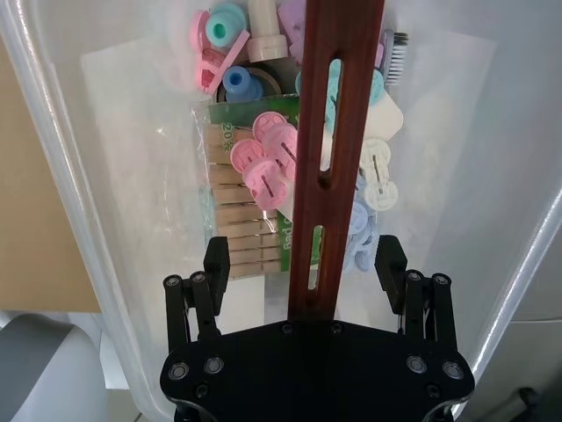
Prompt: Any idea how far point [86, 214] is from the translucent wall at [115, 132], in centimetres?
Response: 12.3 centimeters.

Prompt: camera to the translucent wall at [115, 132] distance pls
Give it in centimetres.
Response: 24.1 centimeters.

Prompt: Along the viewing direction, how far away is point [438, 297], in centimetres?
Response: 14.4 centimeters.

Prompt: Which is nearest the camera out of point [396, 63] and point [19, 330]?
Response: Point [396, 63].

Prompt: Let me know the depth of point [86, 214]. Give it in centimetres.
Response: 13.9 centimeters.

